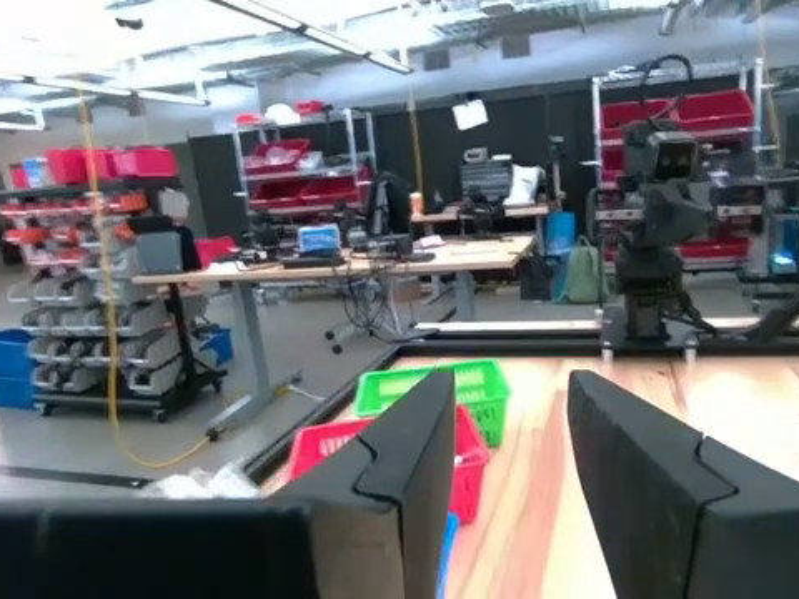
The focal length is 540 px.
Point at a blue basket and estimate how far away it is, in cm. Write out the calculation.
Position in the image: (0, 358)
Edge pixels: (0, 330), (0, 376)
Apparent span = 376 - 330 = 46 px
Real span ≈ 27.1 cm
Distance = focal length × real span / apparent span = 540 × 27.1 / 46 = 318.1 cm
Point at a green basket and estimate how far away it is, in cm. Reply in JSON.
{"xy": [481, 385], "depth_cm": 61.5}
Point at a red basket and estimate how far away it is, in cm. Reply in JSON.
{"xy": [325, 435], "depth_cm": 48.4}
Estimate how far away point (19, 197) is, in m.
2.780
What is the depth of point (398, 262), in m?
2.228
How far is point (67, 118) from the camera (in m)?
4.785
